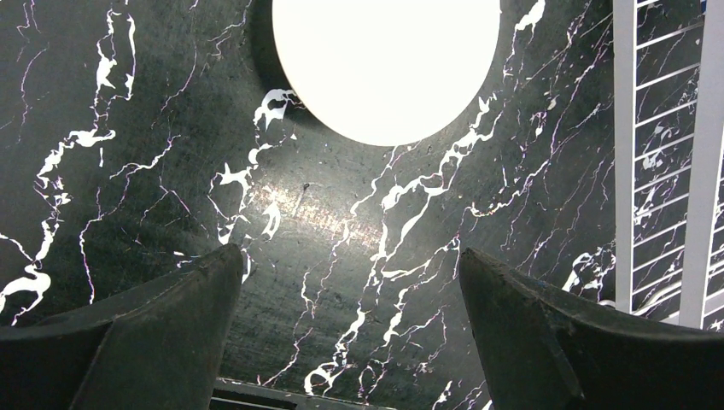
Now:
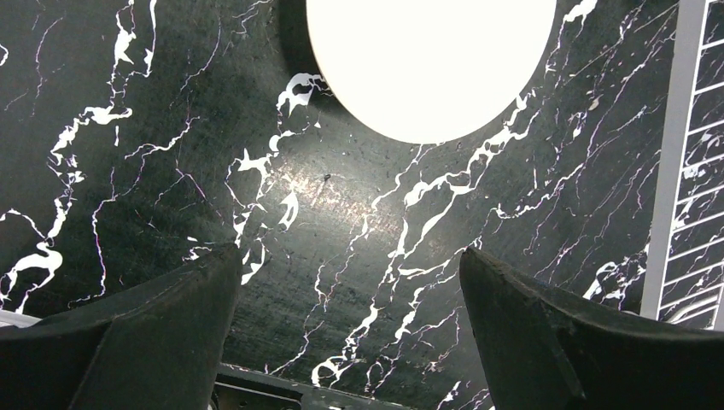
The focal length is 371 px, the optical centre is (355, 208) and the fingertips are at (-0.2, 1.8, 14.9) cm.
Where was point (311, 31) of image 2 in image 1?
[278, 50]
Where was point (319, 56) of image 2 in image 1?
[287, 73]
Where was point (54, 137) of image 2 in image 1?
[40, 161]
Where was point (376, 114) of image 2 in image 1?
[345, 121]
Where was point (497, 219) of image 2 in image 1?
[472, 217]
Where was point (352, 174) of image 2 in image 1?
[329, 182]
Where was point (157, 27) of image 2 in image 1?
[136, 53]
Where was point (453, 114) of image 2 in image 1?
[417, 117]
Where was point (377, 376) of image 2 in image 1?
[369, 380]
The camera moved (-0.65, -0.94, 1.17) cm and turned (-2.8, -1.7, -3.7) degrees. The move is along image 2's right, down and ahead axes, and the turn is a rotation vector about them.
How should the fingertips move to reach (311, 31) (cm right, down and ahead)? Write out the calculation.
Match in image 1: (278, 50)
Lens distortion: small
Corrected for the turn = (278, 50) rotated by (2.8, 1.7, 3.7) degrees = (299, 25)
Shift in x = 299 - 311 = -12 px
Pixels from centre = 299 - 355 = -56 px
Depth = (focal length * move right - pixels from centre * move ahead) / shift = (371 * (-0.65) - (-56) * 1.17) / (-12) = (-241.15 - (-65.52)) / (-12) = -175.63 / (-12) = 14.6 cm
Right of the camera = (x - centre x) * depth / focal length = (311 - 355) * 14.6 / 371 = -1.7 cm
Down from the camera = (y - centre y) * depth / focal length = (31 - 208) * 14.6 / 371 = -7.0 cm
From the fingertips = (right, down, depth) - fingertips = (-1.7, -7.0, 14.6) - (-0.2, 1.8, 14.9) = (-1.5, -8.8, -0.3) cm
Between the fingers? no
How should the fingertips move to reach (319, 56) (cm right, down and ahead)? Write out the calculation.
Match in image 1: (287, 73)
Lens distortion: small
Corrected for the turn = (287, 73) rotated by (2.8, 1.7, 3.7) degrees = (307, 49)
Shift in x = 307 - 319 = -12 px
Pixels from centre = 307 - 355 = -48 px
Depth = (focal length * move right - pixels from centre * move ahead) / shift = (371 * (-0.65) - (-48) * 1.17) / (-12) = (-241.15 - (-56.16)) / (-12) = -184.99 / (-12) = 15.4 cm
Right of the camera = (x - centre x) * depth / focal length = (319 - 355) * 15.4 / 371 = -1.5 cm
Down from the camera = (y - centre y) * depth / focal length = (56 - 208) * 15.4 / 371 = -6.3 cm
From the fingertips = (right, down, depth) - fingertips = (-1.5, -6.3, 15.4) - (-0.2, 1.8, 14.9) = (-1.3, -8.1, 0.5) cm
Between the fingers? no
